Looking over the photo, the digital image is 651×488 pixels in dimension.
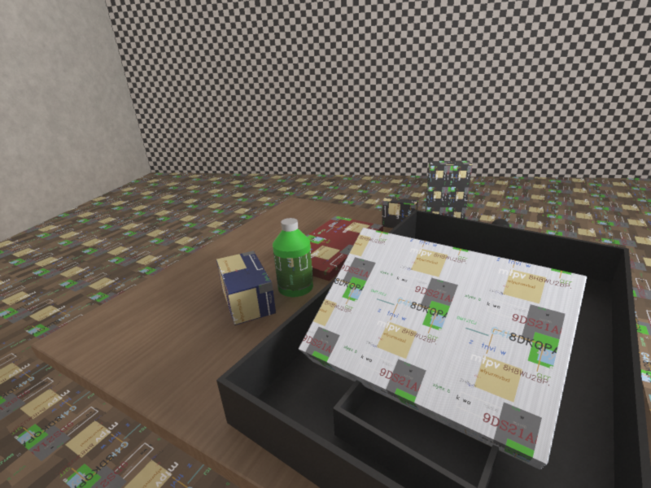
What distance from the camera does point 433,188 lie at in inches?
33.46

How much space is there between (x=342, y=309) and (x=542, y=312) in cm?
22.7

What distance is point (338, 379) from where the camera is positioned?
506 mm

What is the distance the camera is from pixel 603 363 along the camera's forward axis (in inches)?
20.09

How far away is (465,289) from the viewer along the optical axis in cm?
43.2

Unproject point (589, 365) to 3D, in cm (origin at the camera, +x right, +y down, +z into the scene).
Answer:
(36.8, 17.0, 50.8)

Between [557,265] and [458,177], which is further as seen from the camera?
[458,177]

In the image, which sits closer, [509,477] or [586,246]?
[509,477]

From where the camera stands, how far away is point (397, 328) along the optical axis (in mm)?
433

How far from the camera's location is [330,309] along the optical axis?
0.48 m

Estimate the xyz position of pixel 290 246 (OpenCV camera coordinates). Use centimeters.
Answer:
(-6.3, 0.4, 64.9)

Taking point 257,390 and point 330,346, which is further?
point 257,390

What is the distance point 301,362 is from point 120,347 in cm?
30.1

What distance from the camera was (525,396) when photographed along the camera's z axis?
351mm

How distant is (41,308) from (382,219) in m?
2.00

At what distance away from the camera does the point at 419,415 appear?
447 millimetres

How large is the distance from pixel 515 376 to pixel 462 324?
0.238 feet
